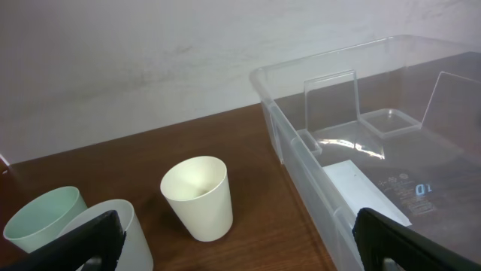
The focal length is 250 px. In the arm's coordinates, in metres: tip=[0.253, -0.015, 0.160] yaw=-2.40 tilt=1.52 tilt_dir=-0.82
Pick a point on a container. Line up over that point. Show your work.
Container: pixel (371, 104)
Spot straight below the gripper: below the image
Gap right in the image ≈ 0.221 m
Gap up in the image ≈ 0.361 m
Image right, in the arm's axes = (cos(yaw), sin(yaw)) = (cos(-2.40), sin(-2.40)) = (-0.737, -0.675)
Image up, in the arm's axes = (-sin(yaw), cos(yaw)) = (0.675, -0.737)
Move = gap right × image right + gap up × image up = 0.221 × (-0.737, -0.675) + 0.361 × (0.675, -0.737) = (0.081, -0.415) m
Goal = tip + move = (0.253, -0.015) + (0.081, -0.415) = (0.334, -0.430) m
Distance to move = √(0.081² + (-0.415)²) = 0.423 m
Already lined up (within 0.02 m)? 0.423 ≥ 0.02, so no
